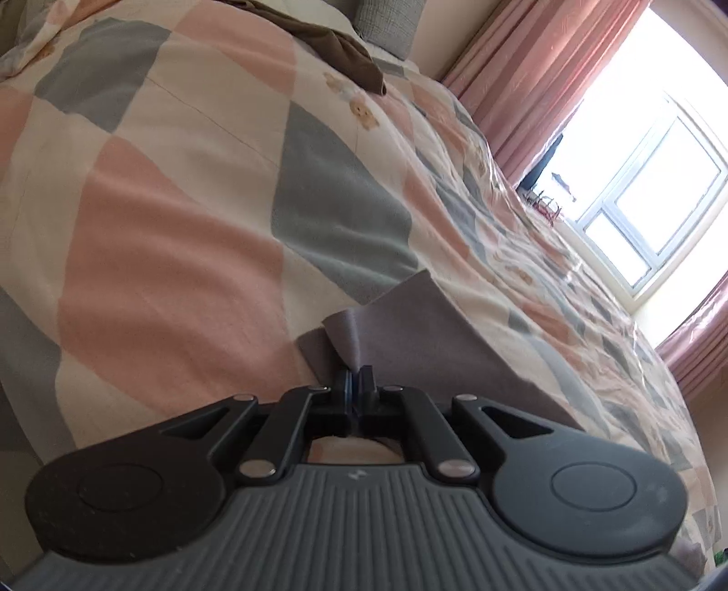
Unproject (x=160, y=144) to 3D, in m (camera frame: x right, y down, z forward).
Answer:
(-0.124, -0.090, 0.173)

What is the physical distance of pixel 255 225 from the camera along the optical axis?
0.634ft

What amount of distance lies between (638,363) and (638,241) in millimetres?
2144

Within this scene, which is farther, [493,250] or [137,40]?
[493,250]

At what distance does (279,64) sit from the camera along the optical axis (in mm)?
246

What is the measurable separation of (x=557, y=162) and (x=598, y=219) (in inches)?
24.33

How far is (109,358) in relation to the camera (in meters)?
0.110

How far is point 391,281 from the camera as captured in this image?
23.7 centimetres

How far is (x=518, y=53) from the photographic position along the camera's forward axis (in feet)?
4.895

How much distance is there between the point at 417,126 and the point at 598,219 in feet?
8.712

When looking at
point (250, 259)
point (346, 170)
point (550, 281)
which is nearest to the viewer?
point (250, 259)

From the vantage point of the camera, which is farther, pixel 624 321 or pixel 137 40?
pixel 624 321

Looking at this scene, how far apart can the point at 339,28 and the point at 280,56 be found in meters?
0.778

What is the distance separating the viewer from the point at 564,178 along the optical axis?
6.850 ft

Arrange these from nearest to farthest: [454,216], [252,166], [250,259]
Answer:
1. [250,259]
2. [252,166]
3. [454,216]

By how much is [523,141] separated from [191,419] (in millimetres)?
2039

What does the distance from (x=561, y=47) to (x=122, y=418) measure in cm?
226.1

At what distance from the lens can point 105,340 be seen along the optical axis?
0.112m

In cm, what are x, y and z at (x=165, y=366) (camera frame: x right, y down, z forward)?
(-7.9, 3.3, 12.0)

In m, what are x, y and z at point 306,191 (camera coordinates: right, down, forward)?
(-0.035, -0.067, 0.228)

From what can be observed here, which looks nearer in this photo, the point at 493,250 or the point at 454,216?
the point at 454,216

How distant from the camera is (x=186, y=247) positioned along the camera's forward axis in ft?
0.510

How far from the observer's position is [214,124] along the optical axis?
7.93 inches
